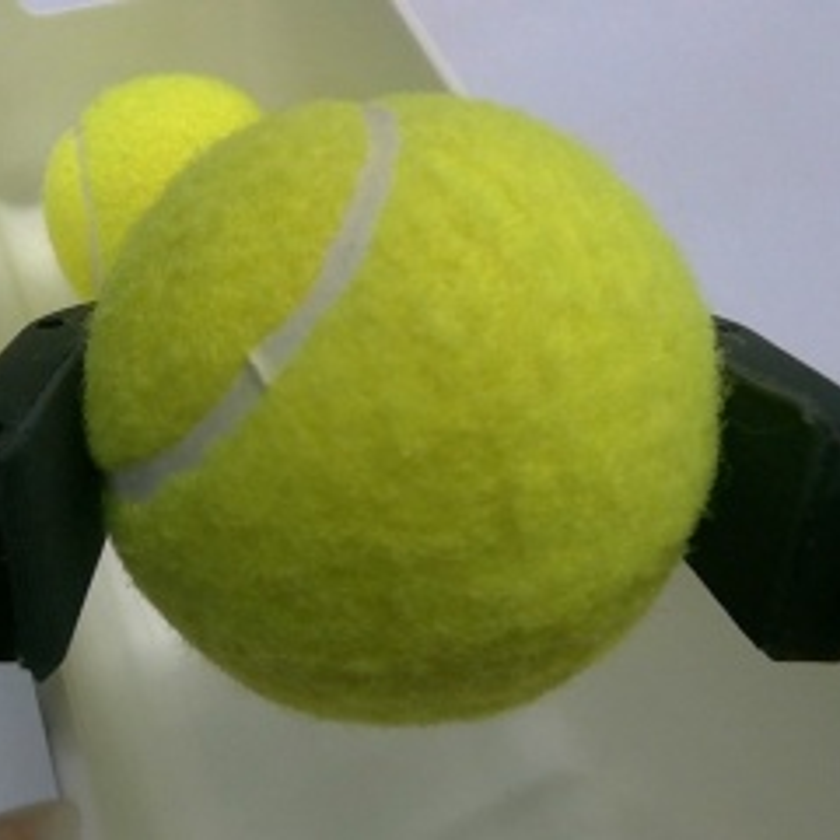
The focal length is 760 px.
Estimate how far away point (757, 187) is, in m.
0.27
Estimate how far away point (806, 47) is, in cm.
30.6
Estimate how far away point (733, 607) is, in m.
0.09
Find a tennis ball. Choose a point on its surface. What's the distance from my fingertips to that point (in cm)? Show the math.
Where the fingertips would meet: at (362, 387), depth: about 10.8 cm
Tennis ball: at (155, 117), depth: about 17.4 cm
Ahead = object depth - fingertip depth = 17.4 - 10.8 = 6.6 cm
Right of the fingertips: about -4.5 cm
Down from the fingertips: about -6.5 cm
Straight-line distance = sqrt(ahead^2 + right^2 + down^2) = sqrt(6.6^2 + (-4.5)^2 + (-6.5)^2) = 10.3 cm
